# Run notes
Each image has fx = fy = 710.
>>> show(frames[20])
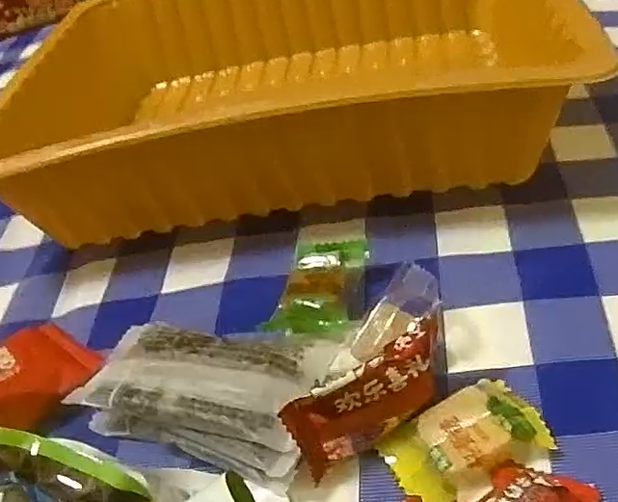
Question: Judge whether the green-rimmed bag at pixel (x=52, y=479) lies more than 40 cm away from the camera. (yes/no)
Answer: no

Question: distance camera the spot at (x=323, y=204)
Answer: about 30.4 cm

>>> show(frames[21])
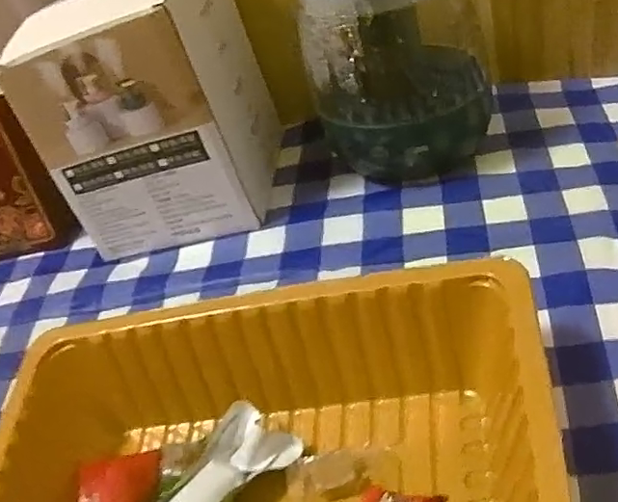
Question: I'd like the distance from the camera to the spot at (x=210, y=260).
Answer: about 51.1 cm

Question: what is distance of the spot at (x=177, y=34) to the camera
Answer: about 42.8 cm

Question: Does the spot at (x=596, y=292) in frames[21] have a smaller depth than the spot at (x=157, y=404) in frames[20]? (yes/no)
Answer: no

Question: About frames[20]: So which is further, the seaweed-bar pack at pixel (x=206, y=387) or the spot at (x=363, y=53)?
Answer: the spot at (x=363, y=53)

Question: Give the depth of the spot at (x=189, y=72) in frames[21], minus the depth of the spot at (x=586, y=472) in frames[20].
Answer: 26.1 cm

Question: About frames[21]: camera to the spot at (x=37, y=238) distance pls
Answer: about 57.9 cm

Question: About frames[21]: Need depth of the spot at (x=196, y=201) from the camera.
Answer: about 50.8 cm

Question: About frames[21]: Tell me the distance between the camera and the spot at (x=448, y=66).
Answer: about 46.1 cm

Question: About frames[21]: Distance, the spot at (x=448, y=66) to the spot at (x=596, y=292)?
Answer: about 17.6 cm

